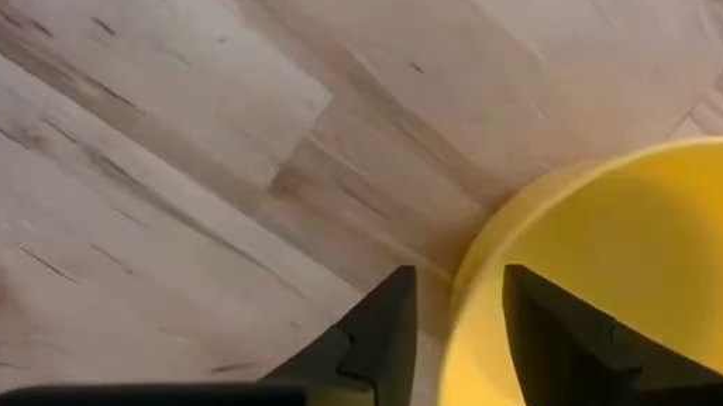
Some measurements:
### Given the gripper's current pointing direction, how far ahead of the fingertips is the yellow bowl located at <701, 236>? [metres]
0.039

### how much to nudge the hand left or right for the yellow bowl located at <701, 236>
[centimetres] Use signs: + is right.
8.0

